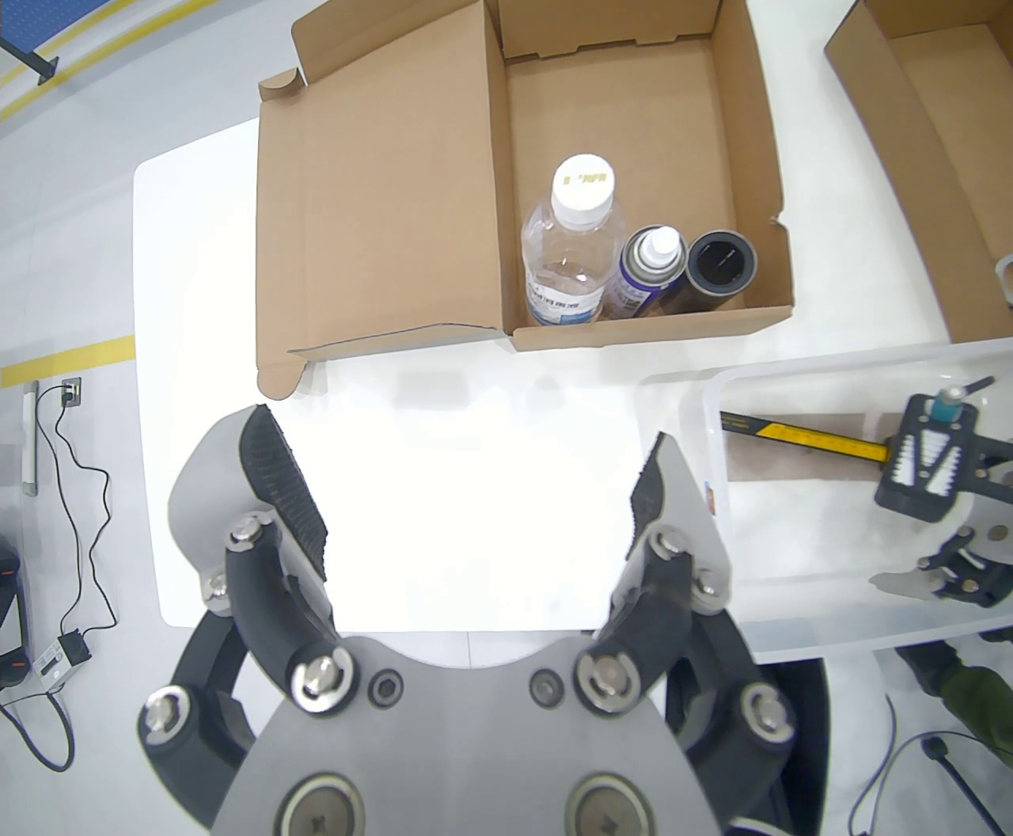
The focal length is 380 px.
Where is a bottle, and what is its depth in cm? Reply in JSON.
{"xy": [574, 233], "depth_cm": 20.6}
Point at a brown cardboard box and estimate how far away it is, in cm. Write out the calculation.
Location: (402, 166)
Edges: (257, 206), (772, 133)
Size in pixels = √((772 − 257)² + (206 − 133)²) = 520 px
True size ≈ 48.8 cm
Depth = focal length × true size / size in pixels = 380 × 48.8 / 520 = 35.7 cm
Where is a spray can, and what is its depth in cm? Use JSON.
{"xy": [652, 260], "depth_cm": 24.7}
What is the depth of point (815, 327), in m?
0.322
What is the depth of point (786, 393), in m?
0.325
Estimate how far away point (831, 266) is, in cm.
31.9
